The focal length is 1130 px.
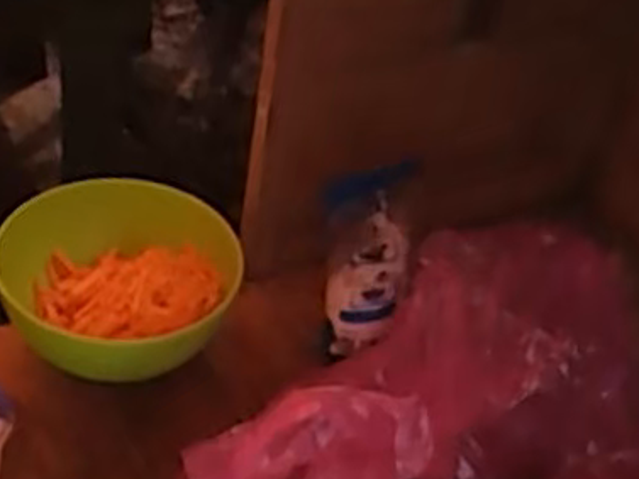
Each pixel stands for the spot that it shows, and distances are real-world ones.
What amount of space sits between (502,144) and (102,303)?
32.3cm

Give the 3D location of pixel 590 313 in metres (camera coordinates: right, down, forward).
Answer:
(0.154, 0.043, 0.651)

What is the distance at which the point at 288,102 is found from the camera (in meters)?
0.746

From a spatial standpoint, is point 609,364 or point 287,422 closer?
point 287,422

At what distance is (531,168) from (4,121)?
1.555m

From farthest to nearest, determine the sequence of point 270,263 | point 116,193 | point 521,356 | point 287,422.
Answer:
point 270,263
point 116,193
point 521,356
point 287,422

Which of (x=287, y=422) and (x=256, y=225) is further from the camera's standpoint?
(x=256, y=225)

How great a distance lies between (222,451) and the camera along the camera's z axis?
0.547 metres

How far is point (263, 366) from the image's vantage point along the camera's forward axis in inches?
29.69

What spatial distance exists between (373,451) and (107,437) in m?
0.168

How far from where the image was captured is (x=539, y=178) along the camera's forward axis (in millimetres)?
856

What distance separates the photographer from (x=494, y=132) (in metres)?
0.833

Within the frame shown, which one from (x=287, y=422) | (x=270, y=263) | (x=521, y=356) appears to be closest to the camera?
(x=287, y=422)

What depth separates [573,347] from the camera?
2.091 feet

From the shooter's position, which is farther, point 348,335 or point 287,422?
point 348,335

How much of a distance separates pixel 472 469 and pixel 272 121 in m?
0.262

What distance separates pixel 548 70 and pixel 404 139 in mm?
110

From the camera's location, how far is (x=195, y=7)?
245.6cm

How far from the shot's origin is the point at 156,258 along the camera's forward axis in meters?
0.716

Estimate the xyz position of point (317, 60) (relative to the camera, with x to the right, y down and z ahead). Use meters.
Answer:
(-0.001, -0.113, 0.714)

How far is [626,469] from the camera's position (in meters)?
0.658

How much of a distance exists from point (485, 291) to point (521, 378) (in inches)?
2.03

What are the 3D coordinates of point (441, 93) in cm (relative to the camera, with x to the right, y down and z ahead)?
(8.3, -10.0, 78.2)
